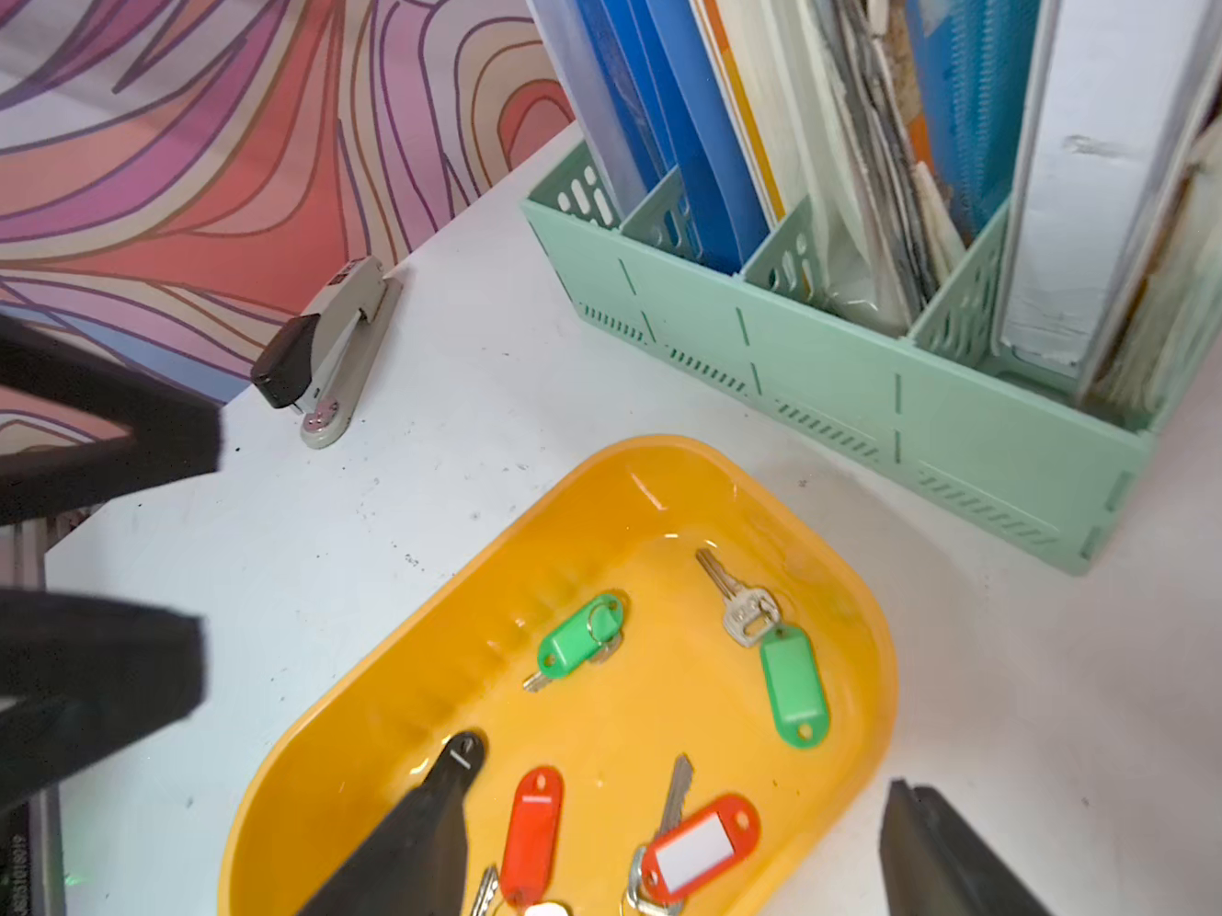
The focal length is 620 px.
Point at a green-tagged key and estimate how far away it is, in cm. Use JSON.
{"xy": [790, 666], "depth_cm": 26.8}
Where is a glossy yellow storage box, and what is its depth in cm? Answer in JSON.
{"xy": [655, 501], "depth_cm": 31.8}
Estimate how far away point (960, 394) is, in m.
0.23
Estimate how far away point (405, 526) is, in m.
0.38
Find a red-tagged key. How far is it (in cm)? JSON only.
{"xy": [716, 838], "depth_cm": 24.3}
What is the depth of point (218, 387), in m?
0.56
